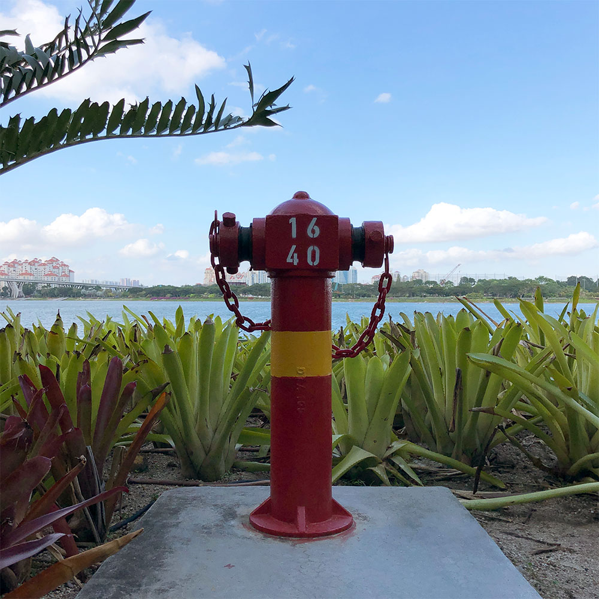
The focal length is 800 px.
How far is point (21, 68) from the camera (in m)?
2.938
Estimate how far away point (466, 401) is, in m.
2.804
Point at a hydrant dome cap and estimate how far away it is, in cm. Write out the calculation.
Position in the image: (301, 206)
Edge pixels: (274, 208), (332, 212)
Size in pixels = sqrt((332 - 274)**2 + (212 - 208)**2) = 58 px
Real size ~ 15.9 cm
Distance from the camera = focal length * real size / size in pixels = 800 * 15.9 / 58 = 219.3 cm
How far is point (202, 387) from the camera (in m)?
2.686
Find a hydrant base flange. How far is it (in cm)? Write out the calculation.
Position in the image: (300, 522)
Edge pixels: (250, 521), (353, 522)
Size in pixels = sqrt((353 - 250)**2 + (522 - 521)**2) = 103 px
Real size ~ 28.0 cm
Distance from the camera = focal length * real size / size in pixels = 800 * 28.0 / 103 = 217.5 cm
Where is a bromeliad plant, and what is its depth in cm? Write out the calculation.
Position in the image: (89, 433)
Edge pixels: (84, 361), (105, 535)
Size in pixels = sqrt((105 - 84)**2 + (535 - 361)**2) = 175 px
Real size ~ 48.6 cm
Distance from the camera = focal length * real size / size in pixels = 800 * 48.6 / 175 = 222.2 cm
